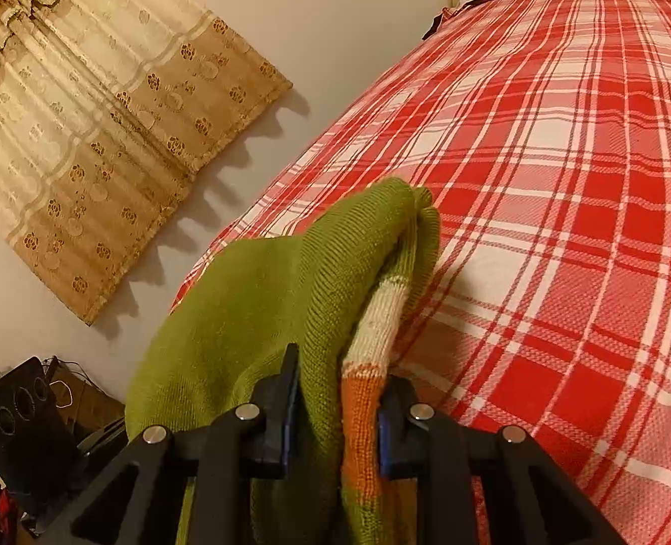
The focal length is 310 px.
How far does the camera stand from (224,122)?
1.204m

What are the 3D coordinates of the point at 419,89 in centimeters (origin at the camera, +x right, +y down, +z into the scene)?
(15.5, -33.5, 47.7)

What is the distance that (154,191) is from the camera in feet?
3.640

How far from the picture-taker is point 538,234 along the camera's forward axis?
0.176 meters

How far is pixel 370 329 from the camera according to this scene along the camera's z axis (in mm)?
98

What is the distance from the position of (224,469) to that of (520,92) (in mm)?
413

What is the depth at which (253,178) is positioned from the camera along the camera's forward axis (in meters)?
1.397

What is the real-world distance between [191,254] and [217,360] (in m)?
1.332

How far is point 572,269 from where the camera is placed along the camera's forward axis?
5.72 inches

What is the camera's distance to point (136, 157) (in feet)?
3.330

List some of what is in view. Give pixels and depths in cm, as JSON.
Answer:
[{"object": "beige curtain", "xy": [92, 127], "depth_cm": 88.5}]

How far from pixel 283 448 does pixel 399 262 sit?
7.3 cm

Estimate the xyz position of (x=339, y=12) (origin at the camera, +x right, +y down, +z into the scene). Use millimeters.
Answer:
(34, -1528, 1334)

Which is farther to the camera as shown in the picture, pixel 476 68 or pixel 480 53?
pixel 480 53

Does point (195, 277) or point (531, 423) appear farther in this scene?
point (195, 277)

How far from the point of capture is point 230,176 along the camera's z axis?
133.9 cm

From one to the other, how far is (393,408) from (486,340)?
0.351 ft

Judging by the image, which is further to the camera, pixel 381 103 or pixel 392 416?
pixel 381 103
